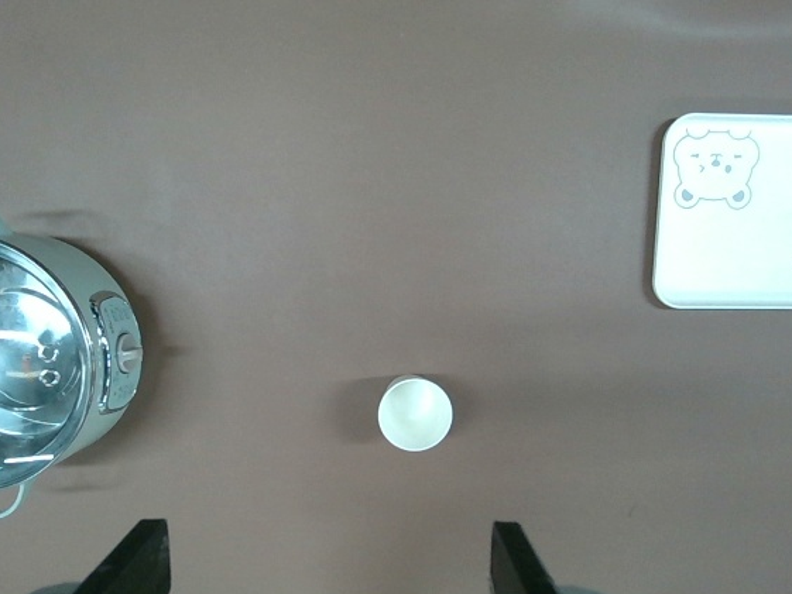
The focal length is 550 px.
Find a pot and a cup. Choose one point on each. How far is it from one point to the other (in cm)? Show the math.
Pot: at (26, 352), depth ≈ 55.9 cm
Cup: at (414, 408), depth ≈ 58.4 cm
Gap in the image plane ≈ 40.6 cm
Depth gap = 58.4 - 55.9 = 2.5 cm
Distance = √(gap in the image plane² + depth gap²) = √(40.6² + 2.5²) = 40.7 cm
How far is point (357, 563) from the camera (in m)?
0.675
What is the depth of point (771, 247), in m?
0.646
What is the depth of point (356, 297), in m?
0.635
